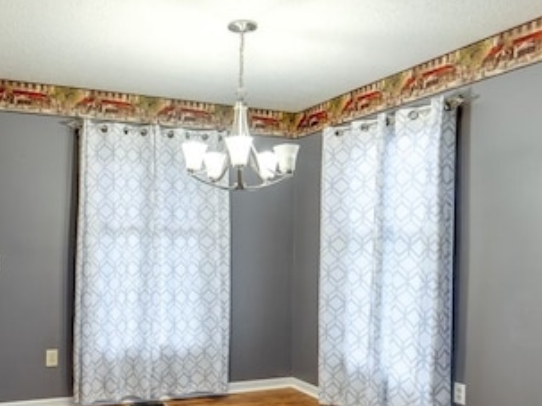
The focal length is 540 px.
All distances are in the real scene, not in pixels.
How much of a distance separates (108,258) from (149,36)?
1.78 m

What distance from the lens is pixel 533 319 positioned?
3.04 metres

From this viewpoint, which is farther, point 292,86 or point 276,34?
point 292,86

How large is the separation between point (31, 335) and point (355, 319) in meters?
2.43

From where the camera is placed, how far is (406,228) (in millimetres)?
3662

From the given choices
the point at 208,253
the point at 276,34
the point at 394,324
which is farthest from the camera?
the point at 208,253

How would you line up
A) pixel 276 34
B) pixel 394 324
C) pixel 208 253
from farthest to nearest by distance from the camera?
pixel 208 253
pixel 394 324
pixel 276 34

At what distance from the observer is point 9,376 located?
3728 millimetres

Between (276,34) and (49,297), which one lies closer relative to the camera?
(276,34)

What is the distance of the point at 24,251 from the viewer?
384 cm

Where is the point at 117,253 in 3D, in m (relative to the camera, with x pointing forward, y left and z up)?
(4.07, 1.21, -0.39)

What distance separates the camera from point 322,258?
4410mm

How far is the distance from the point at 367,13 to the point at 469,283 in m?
1.68

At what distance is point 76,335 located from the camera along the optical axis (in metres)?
3.87

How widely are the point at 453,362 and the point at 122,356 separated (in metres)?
2.35

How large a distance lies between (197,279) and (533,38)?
110 inches

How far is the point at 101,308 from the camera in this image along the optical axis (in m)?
3.98

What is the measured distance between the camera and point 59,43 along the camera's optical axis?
3.13 meters

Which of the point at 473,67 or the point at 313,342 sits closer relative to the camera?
the point at 473,67

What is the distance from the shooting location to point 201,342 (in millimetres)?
4373

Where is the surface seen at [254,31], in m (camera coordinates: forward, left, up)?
(3.02, 0.10, 0.93)

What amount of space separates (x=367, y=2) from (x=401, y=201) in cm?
141

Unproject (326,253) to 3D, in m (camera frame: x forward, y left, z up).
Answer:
(4.38, -0.42, -0.41)
